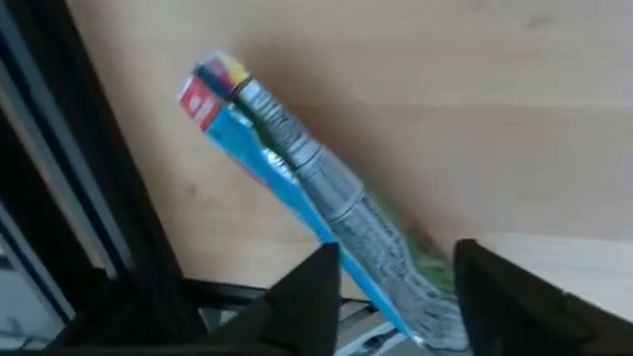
### Is the spot at x=388, y=303 more in the foreground than the spot at x=246, y=251? Return a boolean.
True

### How far apart are the shiny blue-and-white wrapped granola bar seen at x=313, y=189 and the spot at x=133, y=304 in real space, point to point (millimetres)? No need to be exact.
120 millimetres

### Estimate the distance between the camera and the shiny blue-and-white wrapped granola bar seen at x=313, y=189. (in millimetres) No need to be exact.
134 millimetres

### please estimate depth for the spot at x=285, y=175
(in millimetres) No need to be exact.
131 millimetres

### Work out whether the spot at x=370, y=249 or the spot at x=133, y=304 is the more distant one.
The spot at x=133, y=304

### What's the camera depth reading for the spot at x=508, y=153 (millimetres)? No need to be exact.
127 millimetres

### What is the depth value of the spot at x=272, y=197 (millimetres)? No need to be exact.
171 millimetres

